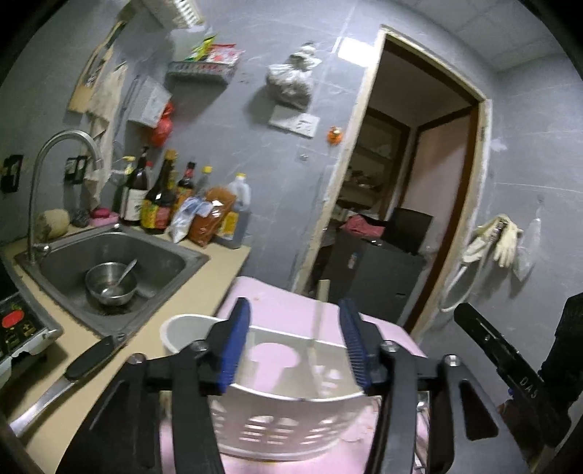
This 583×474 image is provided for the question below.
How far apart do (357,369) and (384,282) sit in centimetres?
132.8

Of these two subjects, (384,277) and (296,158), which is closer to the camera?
(296,158)

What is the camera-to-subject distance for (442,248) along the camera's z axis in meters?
0.988

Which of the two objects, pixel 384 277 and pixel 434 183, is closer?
pixel 384 277

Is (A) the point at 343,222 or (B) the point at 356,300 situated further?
(A) the point at 343,222

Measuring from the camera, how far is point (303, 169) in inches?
30.67

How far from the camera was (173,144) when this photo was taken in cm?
72.5

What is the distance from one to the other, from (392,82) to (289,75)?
157.5cm

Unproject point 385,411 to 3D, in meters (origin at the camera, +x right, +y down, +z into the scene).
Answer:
(0.028, 0.050, 0.050)

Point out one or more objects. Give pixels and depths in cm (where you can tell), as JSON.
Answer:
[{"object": "knife", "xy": [69, 372]}, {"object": "open doorway", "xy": [394, 204]}, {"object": "steel bowl", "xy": [109, 284], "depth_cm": 47.1}, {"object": "faucet", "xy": [33, 193]}, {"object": "induction cooker", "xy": [18, 328]}, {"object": "white perforated utensil holder", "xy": [284, 419], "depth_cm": 12.3}]

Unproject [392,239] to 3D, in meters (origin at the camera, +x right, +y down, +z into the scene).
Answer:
(0.762, -0.046, 1.596)

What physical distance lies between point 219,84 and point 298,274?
0.831 meters

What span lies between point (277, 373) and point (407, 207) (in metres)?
1.847

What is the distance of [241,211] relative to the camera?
27.98 inches

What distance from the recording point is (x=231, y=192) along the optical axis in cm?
71.4

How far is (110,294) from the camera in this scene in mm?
450

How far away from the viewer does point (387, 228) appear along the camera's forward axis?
171.0 centimetres

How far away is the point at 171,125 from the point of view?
0.661 m
